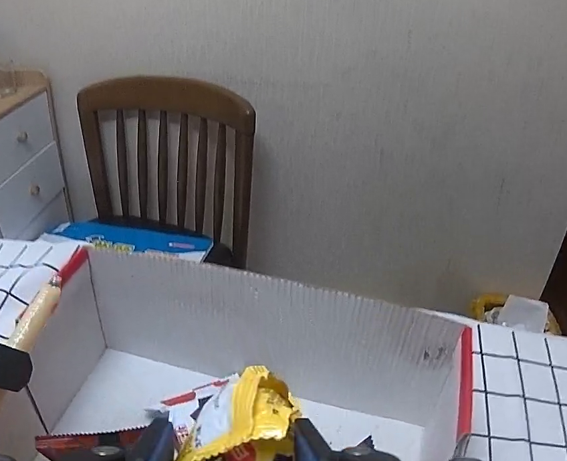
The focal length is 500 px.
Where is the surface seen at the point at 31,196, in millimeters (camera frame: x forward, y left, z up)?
(1025, 565, 94)

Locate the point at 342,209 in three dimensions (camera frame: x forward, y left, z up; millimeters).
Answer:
(1157, -136, 50)

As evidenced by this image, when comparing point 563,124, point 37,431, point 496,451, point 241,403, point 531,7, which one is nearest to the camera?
point 241,403

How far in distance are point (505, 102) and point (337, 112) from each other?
363 mm

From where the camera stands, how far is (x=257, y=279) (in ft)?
1.050

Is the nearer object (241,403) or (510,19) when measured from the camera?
(241,403)

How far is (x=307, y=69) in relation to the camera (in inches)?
39.26

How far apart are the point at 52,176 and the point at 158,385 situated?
0.911 meters

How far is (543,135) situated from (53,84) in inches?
43.93

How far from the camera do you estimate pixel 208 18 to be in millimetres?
961

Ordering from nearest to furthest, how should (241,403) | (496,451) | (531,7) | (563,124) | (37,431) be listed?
(241,403) → (37,431) → (496,451) → (531,7) → (563,124)

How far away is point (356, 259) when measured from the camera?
1224 millimetres

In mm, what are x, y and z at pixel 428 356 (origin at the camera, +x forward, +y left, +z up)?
(312, -97, -80)

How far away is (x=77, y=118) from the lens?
1.105 metres

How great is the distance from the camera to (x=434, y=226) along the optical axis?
114.6cm

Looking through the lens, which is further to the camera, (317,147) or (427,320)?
(317,147)

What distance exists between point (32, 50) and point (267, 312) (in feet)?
3.344

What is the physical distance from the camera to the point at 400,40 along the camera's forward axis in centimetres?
93.9

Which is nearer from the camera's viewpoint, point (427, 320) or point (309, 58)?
point (427, 320)

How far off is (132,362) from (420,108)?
83.5 centimetres

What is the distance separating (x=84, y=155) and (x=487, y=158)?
0.944 meters

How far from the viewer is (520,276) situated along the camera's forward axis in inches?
46.41

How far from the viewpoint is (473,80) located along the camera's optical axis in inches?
37.67
